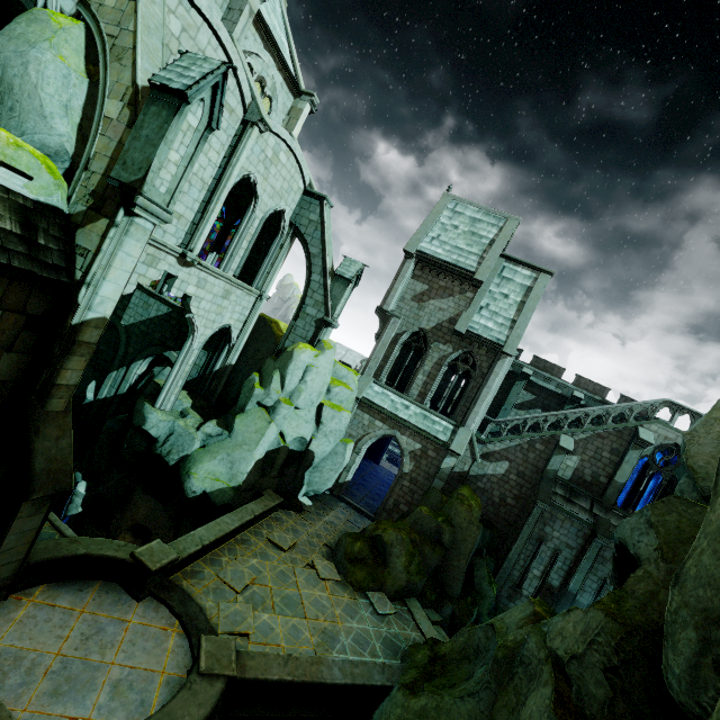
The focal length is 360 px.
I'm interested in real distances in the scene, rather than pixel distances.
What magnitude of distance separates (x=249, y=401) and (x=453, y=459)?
1187 centimetres

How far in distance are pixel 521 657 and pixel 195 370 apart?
19397mm

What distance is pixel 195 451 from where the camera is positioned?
55.6ft

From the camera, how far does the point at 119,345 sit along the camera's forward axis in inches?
882

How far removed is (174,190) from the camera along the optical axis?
825 cm

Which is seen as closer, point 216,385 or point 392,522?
point 392,522

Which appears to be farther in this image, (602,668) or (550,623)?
(550,623)

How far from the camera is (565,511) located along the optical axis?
19438 millimetres

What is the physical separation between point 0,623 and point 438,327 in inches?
833

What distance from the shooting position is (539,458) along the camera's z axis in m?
21.1

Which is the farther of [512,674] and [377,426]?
[377,426]

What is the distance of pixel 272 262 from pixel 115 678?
688 inches

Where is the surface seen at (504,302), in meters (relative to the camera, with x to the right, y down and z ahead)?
(9.16, -3.67, 22.81)

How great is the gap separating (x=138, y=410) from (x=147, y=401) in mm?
591

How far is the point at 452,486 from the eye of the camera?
70.6 feet

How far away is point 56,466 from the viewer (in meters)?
8.02

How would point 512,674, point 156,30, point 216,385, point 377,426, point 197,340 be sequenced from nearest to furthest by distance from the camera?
point 512,674 → point 156,30 → point 197,340 → point 216,385 → point 377,426

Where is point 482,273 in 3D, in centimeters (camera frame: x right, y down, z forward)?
(740, -522, 2183)

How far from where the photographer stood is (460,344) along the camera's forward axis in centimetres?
2231

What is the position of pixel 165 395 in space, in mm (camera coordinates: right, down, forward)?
(-9484, 1732, 17594)

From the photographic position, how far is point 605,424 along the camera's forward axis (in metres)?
20.3

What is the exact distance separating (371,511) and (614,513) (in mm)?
13480

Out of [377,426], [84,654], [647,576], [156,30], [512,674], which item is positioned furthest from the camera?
[377,426]
